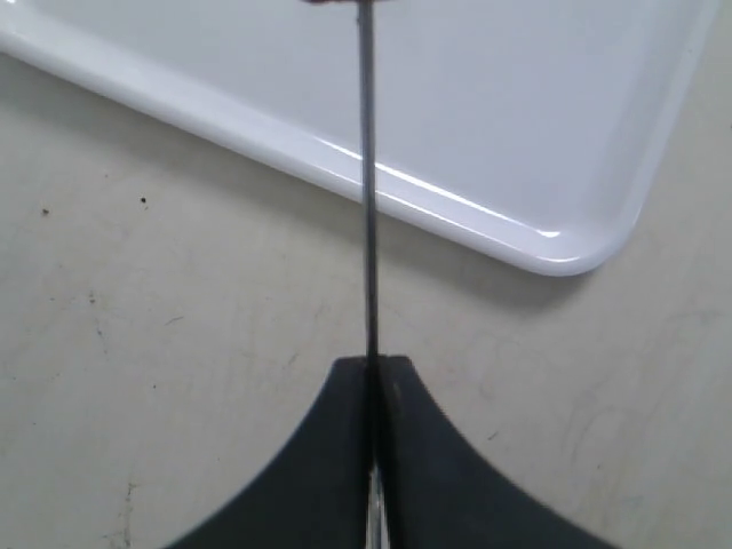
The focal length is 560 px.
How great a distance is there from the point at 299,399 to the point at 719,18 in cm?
22.7

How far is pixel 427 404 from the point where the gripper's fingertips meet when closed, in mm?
28

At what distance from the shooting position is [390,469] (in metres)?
0.085

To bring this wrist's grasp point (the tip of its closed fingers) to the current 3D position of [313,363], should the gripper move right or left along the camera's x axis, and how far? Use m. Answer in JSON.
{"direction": "left", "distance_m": 0.021}

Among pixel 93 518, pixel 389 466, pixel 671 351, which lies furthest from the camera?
pixel 671 351

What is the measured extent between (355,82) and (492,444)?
0.150 metres

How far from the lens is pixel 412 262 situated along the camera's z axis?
8.58 inches

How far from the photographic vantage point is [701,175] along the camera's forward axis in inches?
9.01

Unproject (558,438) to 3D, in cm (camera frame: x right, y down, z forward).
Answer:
(7.7, 7.5, 22.3)

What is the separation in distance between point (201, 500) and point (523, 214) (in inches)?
6.41

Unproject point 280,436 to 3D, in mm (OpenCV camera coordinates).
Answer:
(-31, 71, 213)

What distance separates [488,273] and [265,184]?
0.305 feet

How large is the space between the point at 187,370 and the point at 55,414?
0.048 metres

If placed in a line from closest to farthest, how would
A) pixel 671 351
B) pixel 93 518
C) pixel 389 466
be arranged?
pixel 389 466
pixel 93 518
pixel 671 351

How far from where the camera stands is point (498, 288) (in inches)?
8.71

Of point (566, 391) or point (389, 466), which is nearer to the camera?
point (389, 466)

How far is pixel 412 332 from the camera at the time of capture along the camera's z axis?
0.715 ft

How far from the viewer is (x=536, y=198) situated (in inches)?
8.74

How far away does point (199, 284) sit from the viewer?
21.0 centimetres

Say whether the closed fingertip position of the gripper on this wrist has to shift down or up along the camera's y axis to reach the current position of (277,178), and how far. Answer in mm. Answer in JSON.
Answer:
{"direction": "up", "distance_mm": 58}

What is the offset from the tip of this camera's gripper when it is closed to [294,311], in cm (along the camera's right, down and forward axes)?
(-2.8, -0.8, 9.4)

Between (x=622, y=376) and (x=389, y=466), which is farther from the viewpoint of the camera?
(x=622, y=376)

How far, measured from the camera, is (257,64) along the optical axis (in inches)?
8.35

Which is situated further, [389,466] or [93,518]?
[93,518]

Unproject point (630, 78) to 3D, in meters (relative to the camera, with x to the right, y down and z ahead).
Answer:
(0.106, -0.068, 0.226)

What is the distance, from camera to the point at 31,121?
20.5 centimetres

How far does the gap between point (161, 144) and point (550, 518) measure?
0.615 feet
